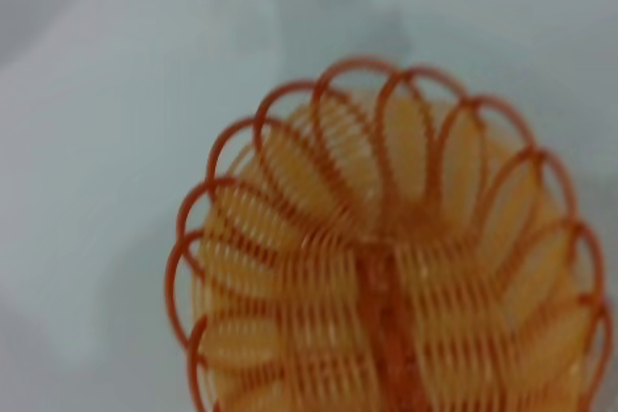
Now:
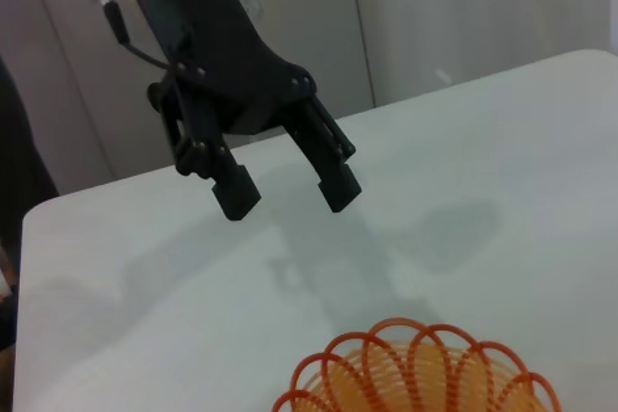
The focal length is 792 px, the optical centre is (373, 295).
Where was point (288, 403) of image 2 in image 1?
[204, 197]
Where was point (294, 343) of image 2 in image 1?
[237, 69]
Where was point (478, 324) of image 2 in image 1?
[482, 44]
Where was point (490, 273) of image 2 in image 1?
out of view
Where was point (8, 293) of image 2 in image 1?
out of view
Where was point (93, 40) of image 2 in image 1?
out of view
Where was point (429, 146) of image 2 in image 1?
out of view
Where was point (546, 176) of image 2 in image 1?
out of view
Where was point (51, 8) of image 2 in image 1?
out of view
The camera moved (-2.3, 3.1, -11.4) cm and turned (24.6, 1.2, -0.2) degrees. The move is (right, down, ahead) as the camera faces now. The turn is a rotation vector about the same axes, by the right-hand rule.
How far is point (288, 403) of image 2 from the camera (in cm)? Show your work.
In image 1: (204, 197)
Lens distortion: small
Corrected for the turn = (204, 197) rotated by (-24.6, -1.2, 0.2) degrees = (179, 545)
Disparity in y = 545 - 403 = 142 px
Pixels from centre = 545 - 295 = 250 px
Depth = (focal length * move down - pixels from centre * move ahead) / disparity = (792 * 3.1 - 250 * (-11.4)) / 142 = (2455.2 - (-2850)) / 142 = 5305.2 / 142 = 37.4 cm
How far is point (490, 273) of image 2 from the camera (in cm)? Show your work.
In image 1: out of view, so can't triangulate
Depth by eye ≈ 54.8 cm
